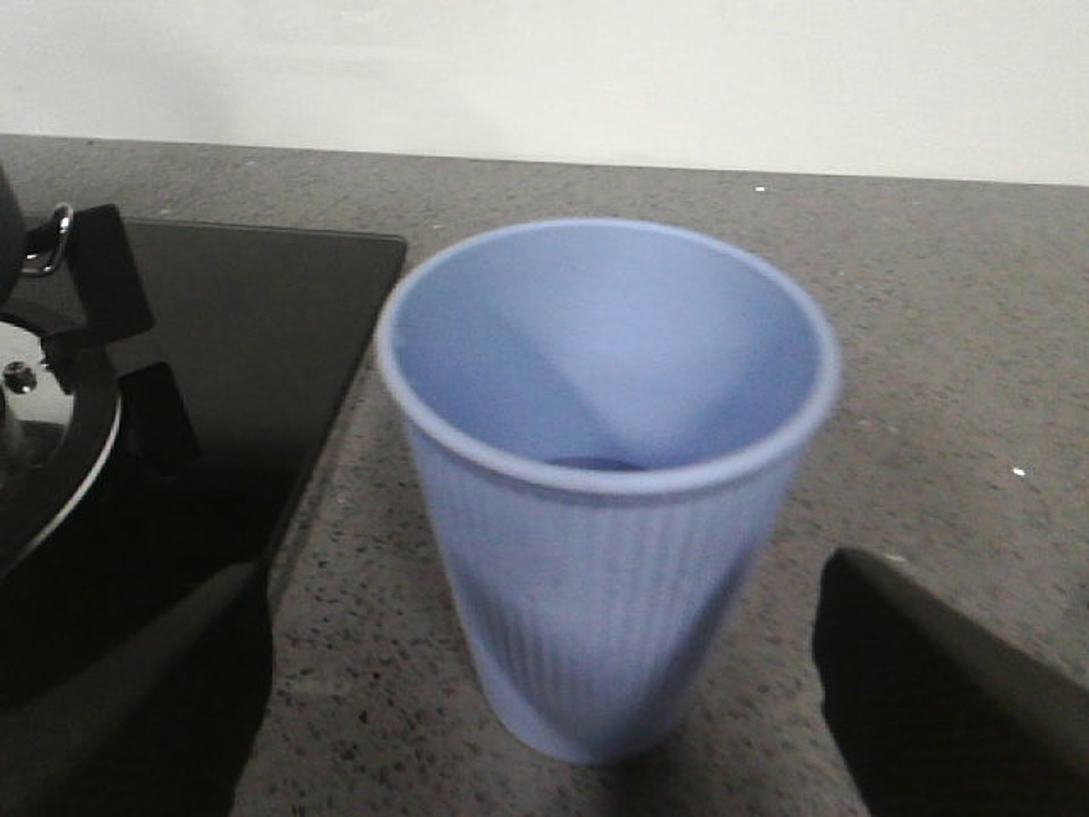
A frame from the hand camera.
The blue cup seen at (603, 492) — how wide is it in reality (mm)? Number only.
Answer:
78
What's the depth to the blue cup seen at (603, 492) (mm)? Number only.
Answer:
126
